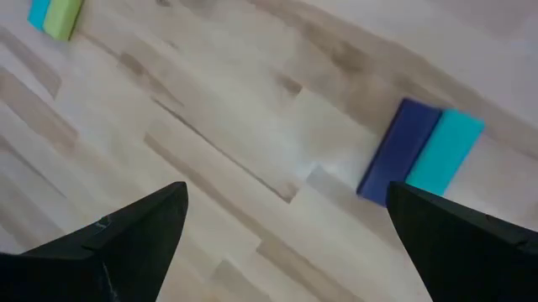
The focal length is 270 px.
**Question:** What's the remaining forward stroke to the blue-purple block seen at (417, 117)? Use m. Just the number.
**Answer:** 0.080

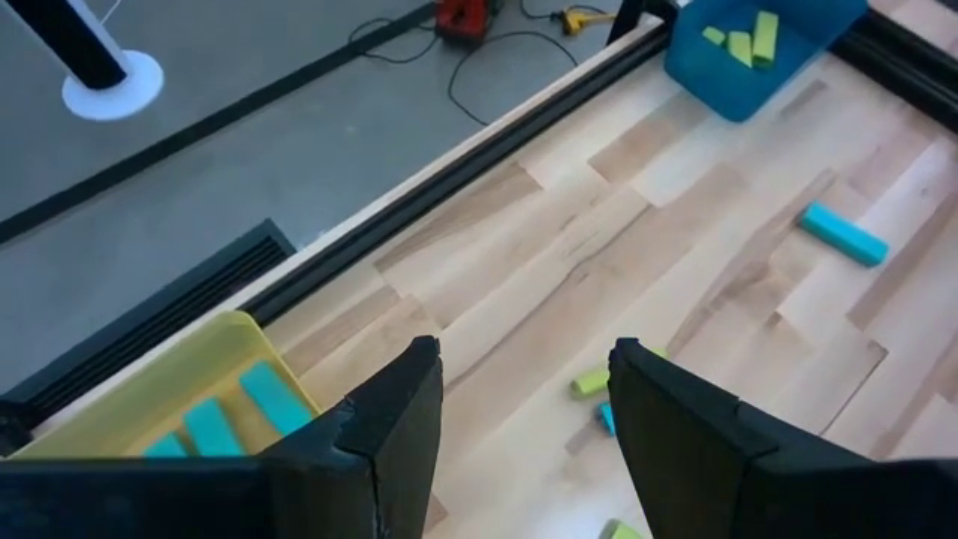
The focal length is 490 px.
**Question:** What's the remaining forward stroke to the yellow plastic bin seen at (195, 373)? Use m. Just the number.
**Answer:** 0.216

